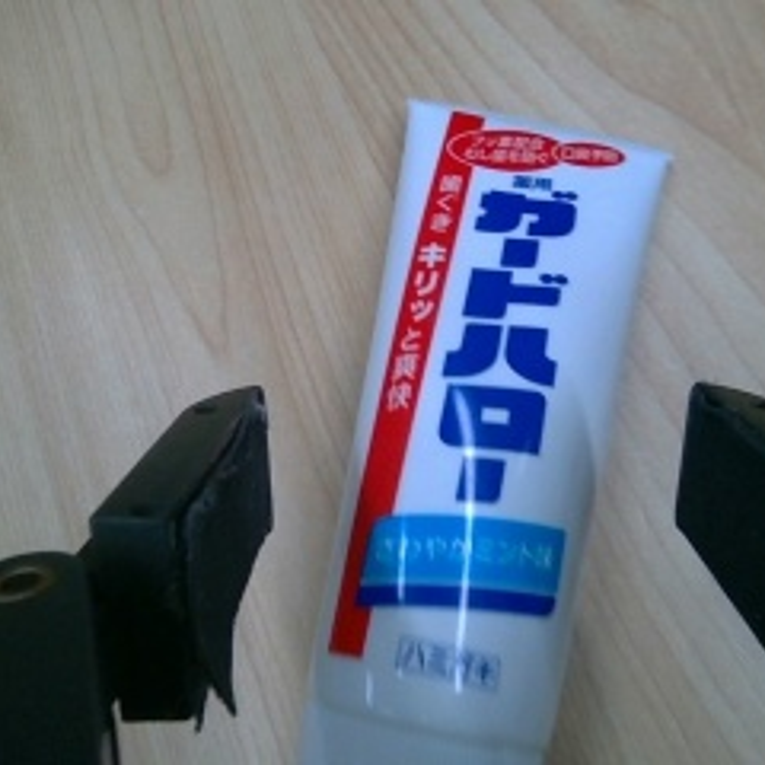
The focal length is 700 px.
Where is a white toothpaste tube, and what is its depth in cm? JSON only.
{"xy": [527, 196], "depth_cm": 14.0}
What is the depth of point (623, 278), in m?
0.141
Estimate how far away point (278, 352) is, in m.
0.153
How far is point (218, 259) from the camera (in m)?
0.160
